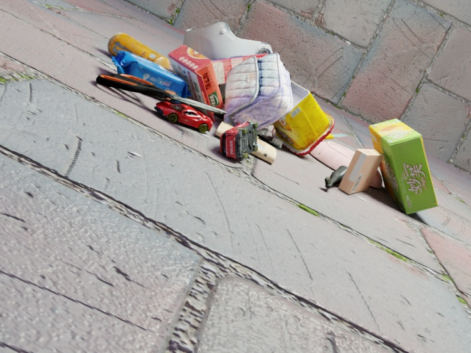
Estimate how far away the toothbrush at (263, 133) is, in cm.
121.7
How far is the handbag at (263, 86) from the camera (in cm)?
117.3
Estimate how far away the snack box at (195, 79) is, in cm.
115.6
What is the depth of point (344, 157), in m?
1.333
